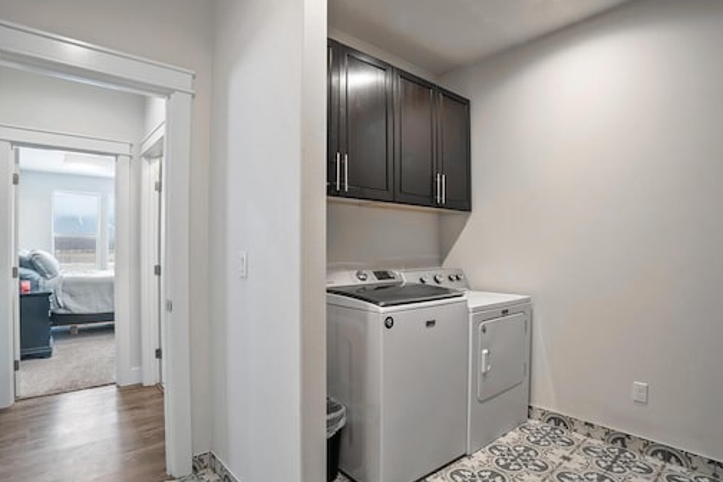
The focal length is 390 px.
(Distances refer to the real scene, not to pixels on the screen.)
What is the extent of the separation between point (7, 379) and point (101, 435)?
3.37ft

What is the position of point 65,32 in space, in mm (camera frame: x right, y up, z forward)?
(-1316, 926, 1647)

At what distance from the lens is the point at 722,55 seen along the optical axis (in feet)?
6.69

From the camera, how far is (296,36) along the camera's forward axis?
1.41m

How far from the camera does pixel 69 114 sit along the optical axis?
2860 mm

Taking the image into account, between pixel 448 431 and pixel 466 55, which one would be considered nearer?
pixel 448 431

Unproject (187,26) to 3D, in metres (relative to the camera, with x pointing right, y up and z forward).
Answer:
(-0.92, 1.13, 1.99)

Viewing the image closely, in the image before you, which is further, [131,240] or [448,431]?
[131,240]

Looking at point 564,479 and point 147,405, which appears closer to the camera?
point 564,479

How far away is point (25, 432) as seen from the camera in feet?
7.61

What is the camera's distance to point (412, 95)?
99.3 inches

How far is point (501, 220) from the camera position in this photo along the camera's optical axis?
9.38 feet

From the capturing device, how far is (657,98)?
2.23 m

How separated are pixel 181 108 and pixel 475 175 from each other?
81.3 inches

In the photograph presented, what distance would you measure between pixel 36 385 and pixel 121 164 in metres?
2.00

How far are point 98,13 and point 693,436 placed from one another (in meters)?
3.58

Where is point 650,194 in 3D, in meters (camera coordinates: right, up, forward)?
(1.57, 0.26, 2.26)

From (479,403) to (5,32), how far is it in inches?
112

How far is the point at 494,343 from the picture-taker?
7.68ft

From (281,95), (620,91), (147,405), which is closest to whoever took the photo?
(281,95)

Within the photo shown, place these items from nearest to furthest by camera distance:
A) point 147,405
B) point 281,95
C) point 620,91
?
point 281,95
point 620,91
point 147,405

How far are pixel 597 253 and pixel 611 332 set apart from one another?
46 cm

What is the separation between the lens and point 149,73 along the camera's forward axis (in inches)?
72.4
